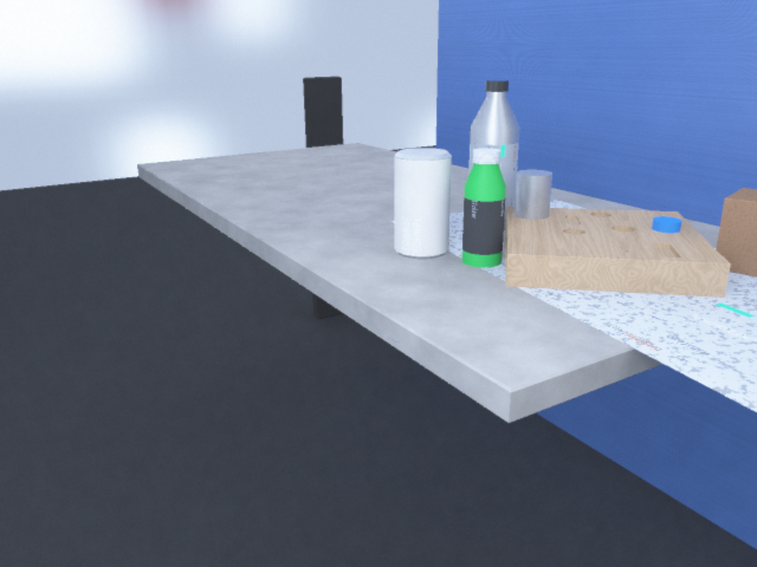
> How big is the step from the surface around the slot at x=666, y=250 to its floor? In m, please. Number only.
0.005
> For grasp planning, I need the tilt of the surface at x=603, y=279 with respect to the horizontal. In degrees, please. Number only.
90
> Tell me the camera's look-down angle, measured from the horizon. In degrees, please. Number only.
20
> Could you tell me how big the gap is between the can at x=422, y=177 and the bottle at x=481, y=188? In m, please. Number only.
0.022
